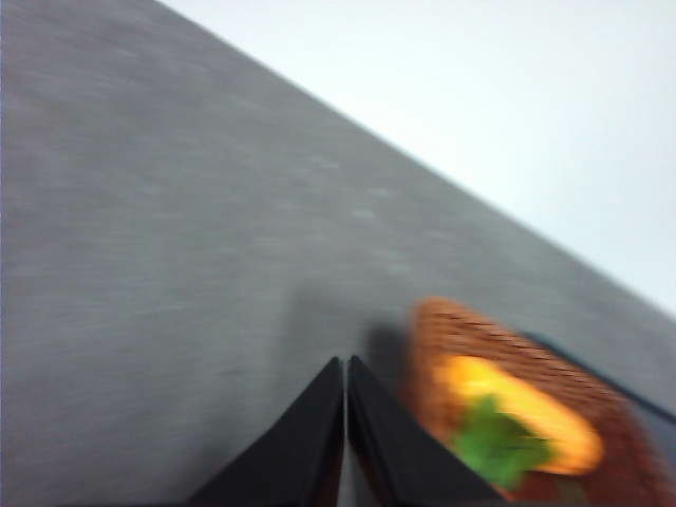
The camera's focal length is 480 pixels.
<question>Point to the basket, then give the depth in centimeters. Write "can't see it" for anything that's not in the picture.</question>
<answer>528,370, 34 centimetres</answer>
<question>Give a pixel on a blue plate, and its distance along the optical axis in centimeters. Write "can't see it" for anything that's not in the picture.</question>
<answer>can't see it</answer>
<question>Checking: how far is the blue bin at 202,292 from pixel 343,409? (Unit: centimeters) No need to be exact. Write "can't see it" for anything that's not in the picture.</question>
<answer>can't see it</answer>
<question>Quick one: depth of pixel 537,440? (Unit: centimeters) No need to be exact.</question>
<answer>Maybe 25 centimetres.</answer>
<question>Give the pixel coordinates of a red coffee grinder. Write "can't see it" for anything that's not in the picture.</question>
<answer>can't see it</answer>
